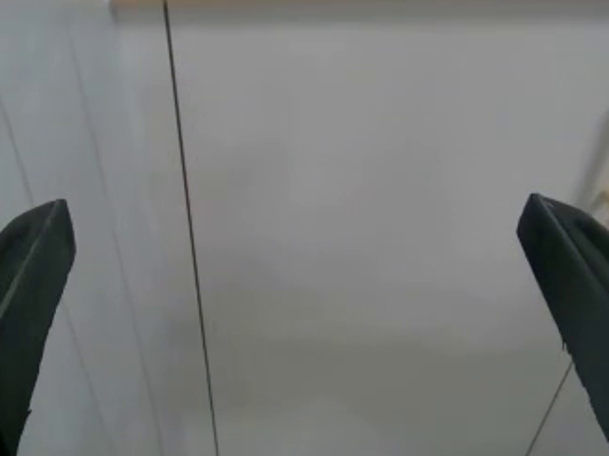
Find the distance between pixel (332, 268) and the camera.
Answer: 55.1 cm
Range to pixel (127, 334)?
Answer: 43.2 cm
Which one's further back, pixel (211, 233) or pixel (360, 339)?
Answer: pixel (360, 339)
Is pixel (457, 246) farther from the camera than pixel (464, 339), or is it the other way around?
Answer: pixel (464, 339)
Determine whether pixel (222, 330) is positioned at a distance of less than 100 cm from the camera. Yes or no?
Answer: yes
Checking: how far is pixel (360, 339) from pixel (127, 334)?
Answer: 26.6 cm
